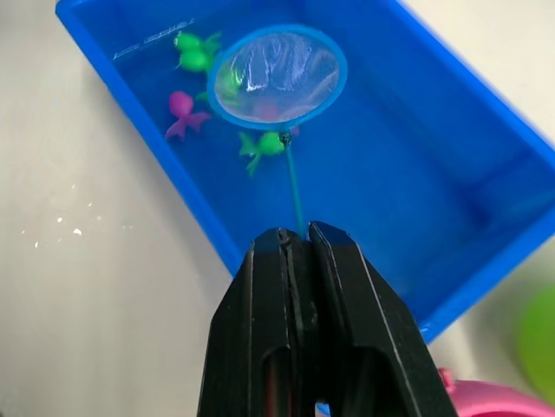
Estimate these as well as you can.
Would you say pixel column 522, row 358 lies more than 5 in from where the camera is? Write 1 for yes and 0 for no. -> 1
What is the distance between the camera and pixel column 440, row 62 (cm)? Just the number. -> 20.7
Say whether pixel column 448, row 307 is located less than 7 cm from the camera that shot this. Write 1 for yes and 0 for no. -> 0
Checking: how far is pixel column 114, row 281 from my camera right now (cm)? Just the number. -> 23.7
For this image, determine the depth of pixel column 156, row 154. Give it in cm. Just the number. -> 18.2
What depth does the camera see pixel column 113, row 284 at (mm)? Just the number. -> 236
